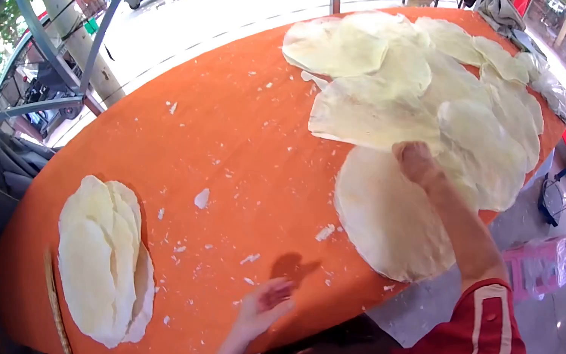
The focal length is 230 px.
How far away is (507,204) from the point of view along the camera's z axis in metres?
0.43

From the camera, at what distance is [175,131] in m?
0.65

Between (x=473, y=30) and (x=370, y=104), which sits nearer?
(x=370, y=104)

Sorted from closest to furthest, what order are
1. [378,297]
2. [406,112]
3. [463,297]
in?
[463,297], [378,297], [406,112]

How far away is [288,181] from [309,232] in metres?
0.13

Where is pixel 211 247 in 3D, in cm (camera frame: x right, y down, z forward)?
(-16.6, 16.2, 50.1)

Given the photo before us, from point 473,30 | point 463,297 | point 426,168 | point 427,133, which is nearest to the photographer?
point 463,297

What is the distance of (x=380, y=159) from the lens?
0.51m

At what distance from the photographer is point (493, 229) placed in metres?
1.14

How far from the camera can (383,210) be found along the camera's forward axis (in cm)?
48.1

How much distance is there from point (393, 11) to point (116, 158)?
1327 mm

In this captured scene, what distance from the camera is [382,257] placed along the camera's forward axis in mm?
444

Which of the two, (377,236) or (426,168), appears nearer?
(426,168)

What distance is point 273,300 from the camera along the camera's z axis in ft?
1.23

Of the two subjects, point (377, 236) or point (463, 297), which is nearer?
point (463, 297)

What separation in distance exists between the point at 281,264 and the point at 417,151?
35.8cm

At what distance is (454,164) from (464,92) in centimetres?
32.9

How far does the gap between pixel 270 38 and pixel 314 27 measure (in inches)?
7.05

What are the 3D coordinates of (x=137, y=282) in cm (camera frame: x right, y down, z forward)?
(-38.7, 26.7, 47.0)

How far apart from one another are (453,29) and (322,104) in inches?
36.98

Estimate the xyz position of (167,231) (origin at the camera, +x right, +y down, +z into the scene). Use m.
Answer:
(-0.295, 0.136, 0.526)

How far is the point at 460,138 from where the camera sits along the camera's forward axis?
20.71 inches

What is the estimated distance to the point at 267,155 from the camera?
0.57m
